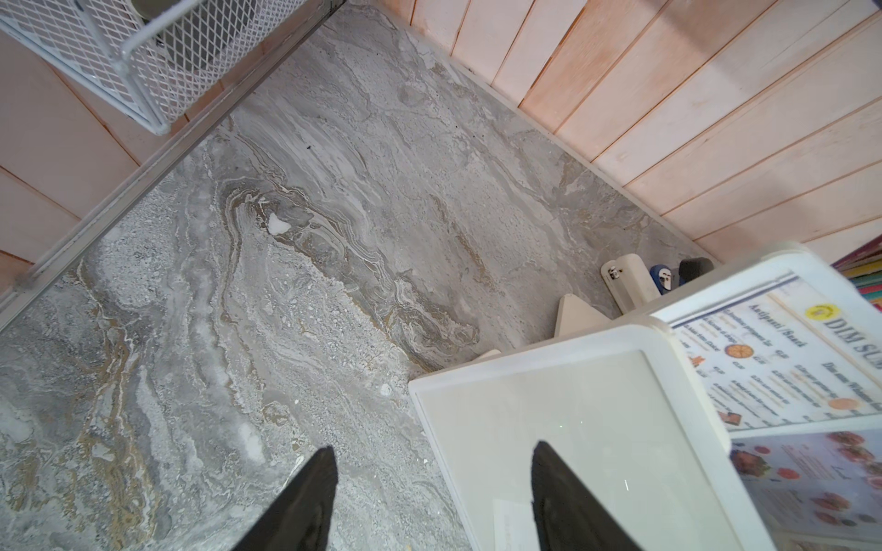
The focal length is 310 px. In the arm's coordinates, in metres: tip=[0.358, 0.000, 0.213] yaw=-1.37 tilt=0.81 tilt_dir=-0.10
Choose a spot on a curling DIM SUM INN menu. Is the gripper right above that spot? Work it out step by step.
Curling DIM SUM INN menu: at (785, 362)
Where the gripper would land: (367, 409)
Gap right in the picture ≈ 0.259 m
Gap up in the picture ≈ 0.032 m
Picture right, in the arm's axes = (cos(yaw), sin(yaw)) = (cos(-1.37), sin(-1.37)) = (0.199, -0.980)
Picture up, in the arm's axes = (-sin(yaw), cos(yaw)) = (0.980, 0.199)
Move = gap right × picture right + gap up × picture up = 0.259 × (0.199, -0.980) + 0.032 × (0.980, 0.199) = (0.083, -0.247) m
New position = tip + move = (0.358, 0.000) + (0.083, -0.247) = (0.441, -0.247) m
Distance to move = √(0.083² + (-0.247)²) = 0.261 m
Lined up (within 0.02 m)? 0.261 ≥ 0.02, so no
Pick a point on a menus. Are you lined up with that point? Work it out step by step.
Menus: at (782, 473)
Where the gripper would land: (367, 409)
Gap right in the picture ≈ 0.392 m
Gap up in the picture ≈ -0.058 m
Picture right, in the arm's axes = (cos(yaw), sin(yaw)) = (cos(-1.37), sin(-1.37)) = (0.199, -0.980)
Picture up, in the arm's axes = (-sin(yaw), cos(yaw)) = (0.980, 0.199)
Move = gap right × picture right + gap up × picture up = 0.392 × (0.199, -0.980) + (-0.058) × (0.980, 0.199) = (0.021, -0.396) m
New position = tip + move = (0.358, 0.000) + (0.021, -0.396) = (0.379, -0.396) m
Distance to move = √(0.021² + (-0.396)²) = 0.397 m
Lined up (within 0.02 m)? 0.397 ≥ 0.02, so no
